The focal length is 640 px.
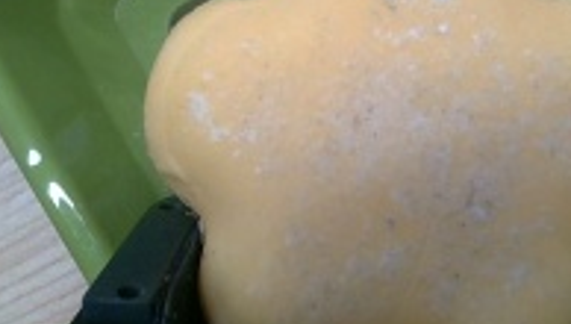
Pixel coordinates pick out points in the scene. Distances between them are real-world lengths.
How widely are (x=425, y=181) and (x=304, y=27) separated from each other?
0.02 metres

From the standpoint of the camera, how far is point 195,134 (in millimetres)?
74

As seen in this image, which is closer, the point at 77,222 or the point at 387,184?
the point at 387,184

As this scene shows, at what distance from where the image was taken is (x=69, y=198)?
9.8 centimetres

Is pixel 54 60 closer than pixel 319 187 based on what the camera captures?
No

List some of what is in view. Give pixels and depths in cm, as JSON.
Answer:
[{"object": "green soap dish", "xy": [13, 36], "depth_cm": 10.6}]

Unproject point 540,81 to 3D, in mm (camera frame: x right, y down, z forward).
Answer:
(28, -9, 69)

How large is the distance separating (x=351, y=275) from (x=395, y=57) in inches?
0.97

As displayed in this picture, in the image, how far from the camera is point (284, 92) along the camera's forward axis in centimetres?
7.2

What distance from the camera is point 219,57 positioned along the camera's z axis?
0.07m

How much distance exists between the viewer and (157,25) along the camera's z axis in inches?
4.92

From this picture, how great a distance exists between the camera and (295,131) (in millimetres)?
71

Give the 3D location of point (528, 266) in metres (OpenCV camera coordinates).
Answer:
(0.028, 0.012, 0.071)

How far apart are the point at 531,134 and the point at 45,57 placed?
0.08 m

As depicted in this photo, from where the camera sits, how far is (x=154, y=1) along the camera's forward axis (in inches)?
4.95

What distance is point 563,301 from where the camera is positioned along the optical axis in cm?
7.2

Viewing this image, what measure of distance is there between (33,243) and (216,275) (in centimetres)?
8.3

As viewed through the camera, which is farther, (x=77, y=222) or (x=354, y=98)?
(x=77, y=222)
